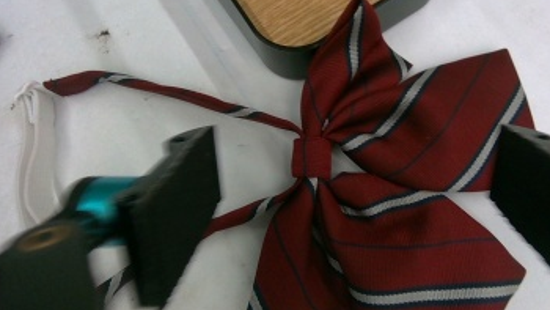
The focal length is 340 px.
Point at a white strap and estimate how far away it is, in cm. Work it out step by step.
Position in the image: (38, 188)
Edge pixels: (22, 155), (53, 154)
Span in the image = √((53 - 22)² + (155 - 154)²) = 31 px
Actual span ≈ 1.3 cm
Distance = focal length × actual span / span in the image = 340 × 1.3 / 31 = 14.3 cm
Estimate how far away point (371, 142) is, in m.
0.135
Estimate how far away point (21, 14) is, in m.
0.164
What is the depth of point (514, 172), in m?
0.086
